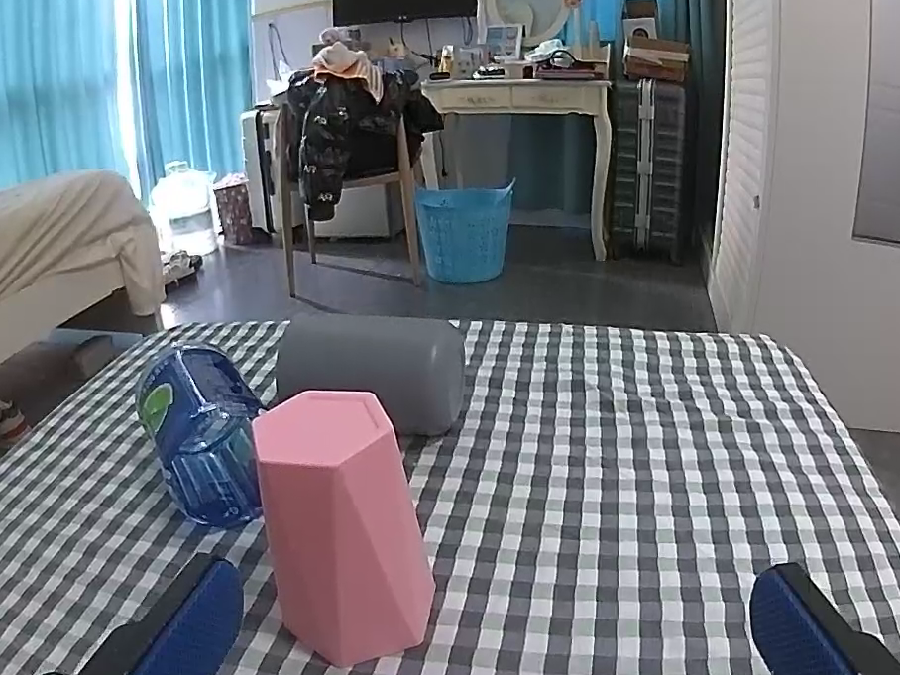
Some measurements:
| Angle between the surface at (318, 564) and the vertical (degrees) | 6 |
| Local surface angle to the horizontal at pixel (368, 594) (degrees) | 86 |
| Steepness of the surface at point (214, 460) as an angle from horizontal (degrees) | 87 |
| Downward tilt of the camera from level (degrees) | 24 |
